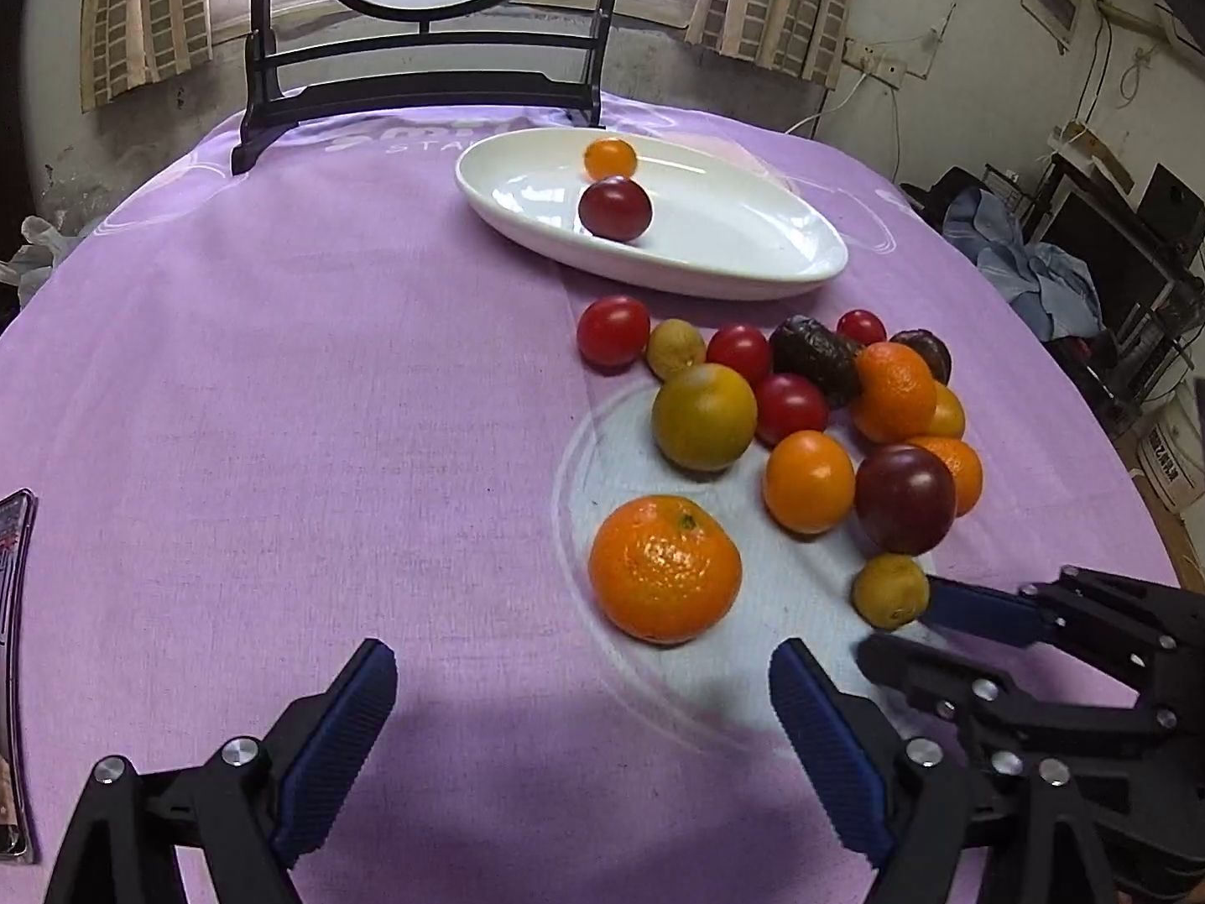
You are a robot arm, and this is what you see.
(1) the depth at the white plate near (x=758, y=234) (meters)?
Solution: approximately 0.318 m
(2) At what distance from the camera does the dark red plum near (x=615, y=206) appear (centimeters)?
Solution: approximately 24.0 cm
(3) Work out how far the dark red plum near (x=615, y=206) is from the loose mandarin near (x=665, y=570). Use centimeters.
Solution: approximately 20.7 cm
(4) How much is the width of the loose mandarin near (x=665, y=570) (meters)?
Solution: approximately 0.042 m
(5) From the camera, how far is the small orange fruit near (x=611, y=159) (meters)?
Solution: approximately 0.302 m
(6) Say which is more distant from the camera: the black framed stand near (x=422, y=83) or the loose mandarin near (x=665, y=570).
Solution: the black framed stand
